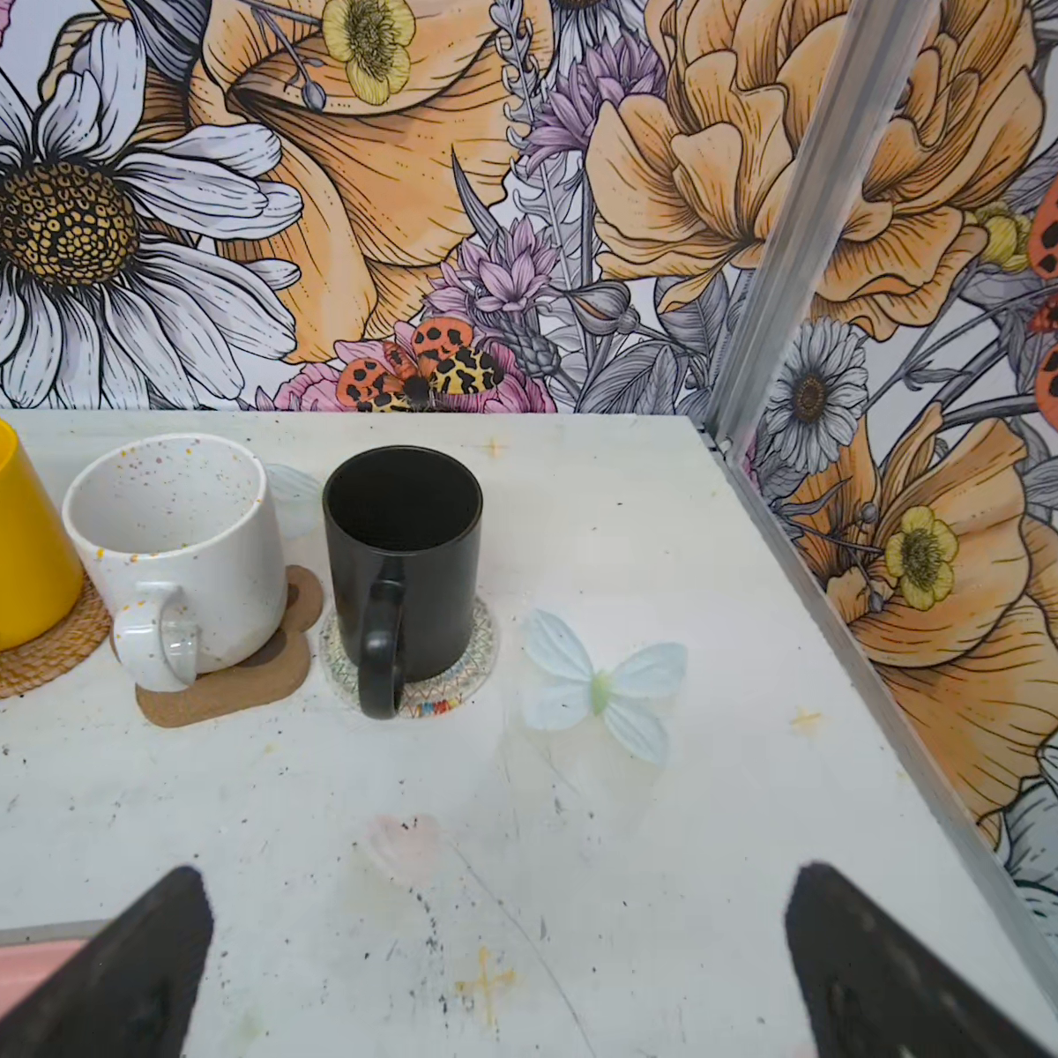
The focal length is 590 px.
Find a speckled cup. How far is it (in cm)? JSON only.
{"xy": [172, 526], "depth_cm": 34.3}
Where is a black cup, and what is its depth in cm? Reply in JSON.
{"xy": [401, 497], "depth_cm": 34.0}
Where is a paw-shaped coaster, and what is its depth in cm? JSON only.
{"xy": [265, 677], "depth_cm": 33.3}
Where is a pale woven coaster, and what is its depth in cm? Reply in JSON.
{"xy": [25, 666], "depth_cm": 32.6}
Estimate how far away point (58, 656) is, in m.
0.33
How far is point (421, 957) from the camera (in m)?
0.25
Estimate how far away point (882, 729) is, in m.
0.36
